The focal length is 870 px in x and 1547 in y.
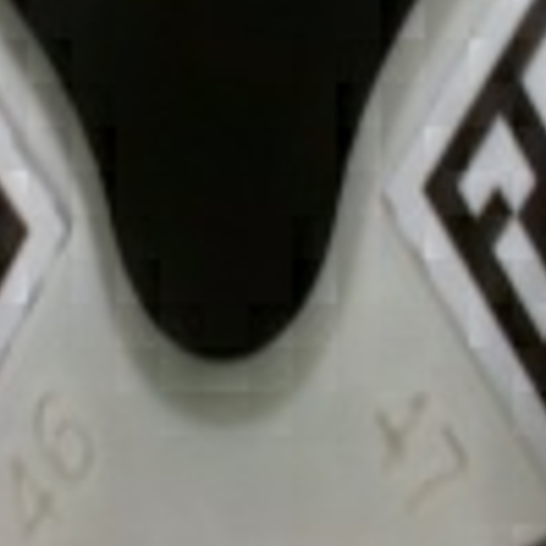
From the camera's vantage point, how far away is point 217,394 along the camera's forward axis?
8.8cm

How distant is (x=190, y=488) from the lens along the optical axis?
0.084 meters

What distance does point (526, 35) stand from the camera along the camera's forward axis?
80 millimetres

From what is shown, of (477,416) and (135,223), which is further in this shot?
(135,223)

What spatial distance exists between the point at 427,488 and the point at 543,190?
0.019 metres

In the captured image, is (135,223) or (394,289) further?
(135,223)

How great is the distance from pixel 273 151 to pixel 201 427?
4.0 centimetres

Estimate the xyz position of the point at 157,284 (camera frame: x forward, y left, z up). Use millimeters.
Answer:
(120, 16, -1)

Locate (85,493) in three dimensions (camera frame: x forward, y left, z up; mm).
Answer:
(84, 18, -12)

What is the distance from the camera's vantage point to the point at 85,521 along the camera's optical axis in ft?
0.275

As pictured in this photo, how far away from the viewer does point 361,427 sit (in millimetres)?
85

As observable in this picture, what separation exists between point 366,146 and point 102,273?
0.027 meters

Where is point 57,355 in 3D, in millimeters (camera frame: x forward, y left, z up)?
(81, 20, -4)

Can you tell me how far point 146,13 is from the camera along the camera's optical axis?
0.377 feet

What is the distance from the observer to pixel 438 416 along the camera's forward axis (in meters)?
0.085

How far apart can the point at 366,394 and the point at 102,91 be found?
4.9cm

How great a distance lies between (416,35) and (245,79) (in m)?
0.037

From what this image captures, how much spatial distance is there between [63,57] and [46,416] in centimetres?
4.1

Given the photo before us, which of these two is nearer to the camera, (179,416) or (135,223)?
(179,416)

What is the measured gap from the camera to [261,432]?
0.276 ft

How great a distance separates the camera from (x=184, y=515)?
0.085 meters
